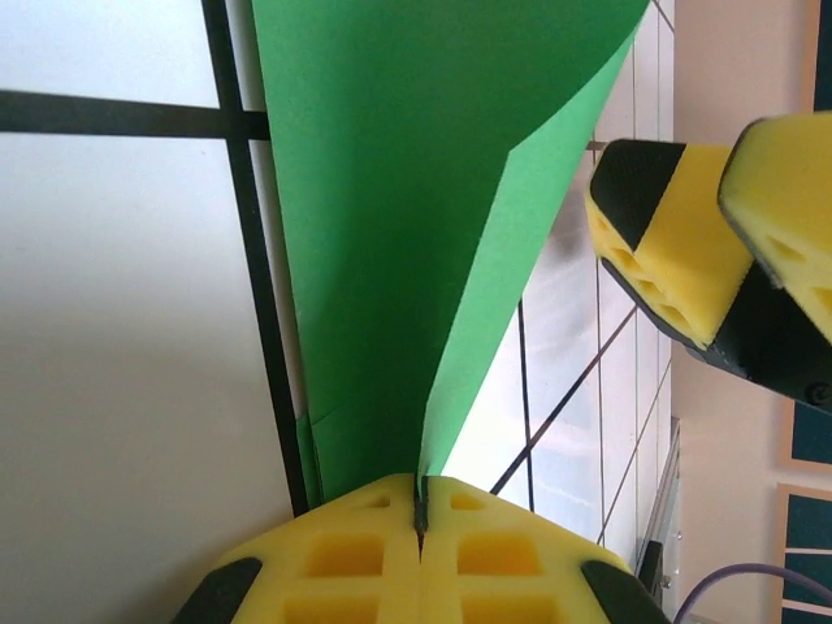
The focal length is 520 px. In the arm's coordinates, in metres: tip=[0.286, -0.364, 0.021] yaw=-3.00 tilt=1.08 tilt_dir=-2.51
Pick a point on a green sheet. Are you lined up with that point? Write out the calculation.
Green sheet: pixel (432, 122)
Spot straight below the gripper: (367, 489)
Gap right in the picture ≈ -0.015 m, after correcting for the viewing angle (in raw pixels, the point is right of the landing spot)
Gap up in the picture ≈ 0.062 m
Picture right, in the arm's axes = (cos(yaw), sin(yaw)) = (cos(-3.00), sin(-3.00)) = (-0.990, -0.141)
Picture up, in the arm's axes = (-sin(yaw), cos(yaw)) = (0.141, -0.990)
Move = gap right · picture right + gap up · picture up = -0.015 · (-0.990, -0.141) + 0.062 · (0.141, -0.990) = (0.024, -0.059) m
Goal = tip + move = (0.286, -0.364) + (0.024, -0.059) = (0.310, -0.423) m
Length of the move = √(0.024² + (-0.059)²) = 0.064 m
Lined up (within 0.02 m)? 0.064 ≥ 0.02, so no
